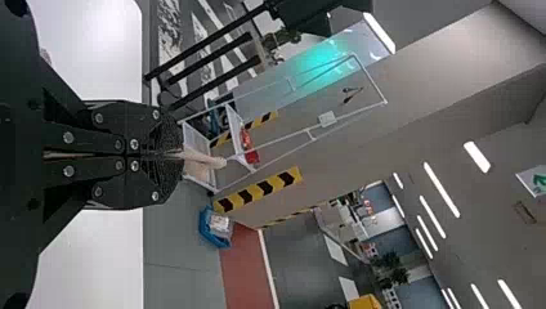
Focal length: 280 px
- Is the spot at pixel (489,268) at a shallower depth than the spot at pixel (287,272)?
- nope
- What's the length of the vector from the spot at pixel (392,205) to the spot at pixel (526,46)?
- Close to 1274 centimetres.
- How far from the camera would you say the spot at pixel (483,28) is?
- Estimated at 205 centimetres.
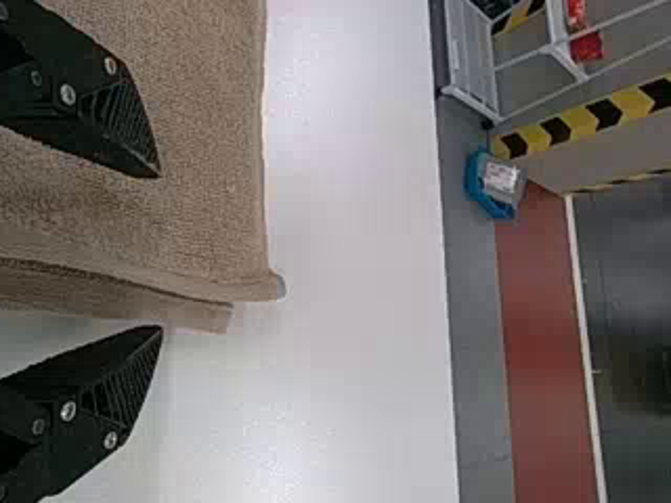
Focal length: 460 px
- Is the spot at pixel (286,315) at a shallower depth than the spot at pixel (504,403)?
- yep
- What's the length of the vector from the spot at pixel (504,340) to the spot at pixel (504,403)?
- Close to 26 centimetres.
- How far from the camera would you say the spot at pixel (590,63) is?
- Estimated at 181 centimetres.
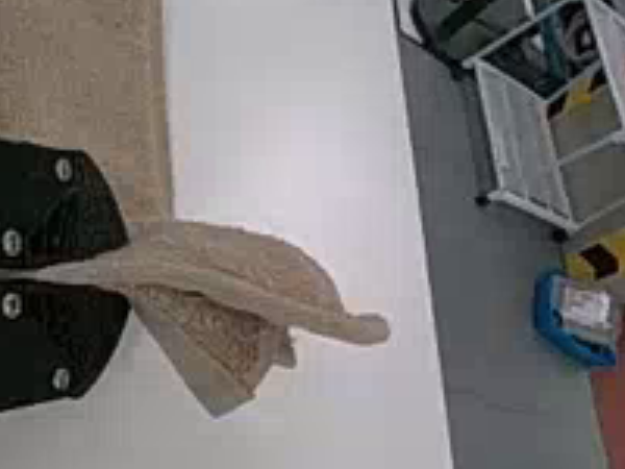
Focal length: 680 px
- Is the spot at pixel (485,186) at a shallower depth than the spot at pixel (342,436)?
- nope
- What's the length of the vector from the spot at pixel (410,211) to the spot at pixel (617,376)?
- Close to 197 centimetres.
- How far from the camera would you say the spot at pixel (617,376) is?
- Estimated at 217 centimetres.
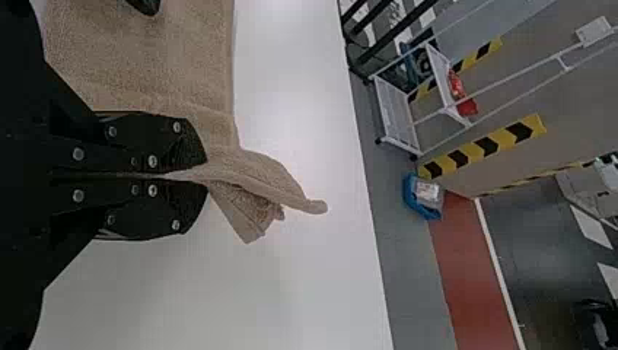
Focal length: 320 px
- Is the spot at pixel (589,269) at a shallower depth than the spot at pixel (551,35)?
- nope
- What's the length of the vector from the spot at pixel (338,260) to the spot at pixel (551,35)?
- Close to 212 centimetres.
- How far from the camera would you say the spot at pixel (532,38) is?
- Estimated at 186 centimetres.
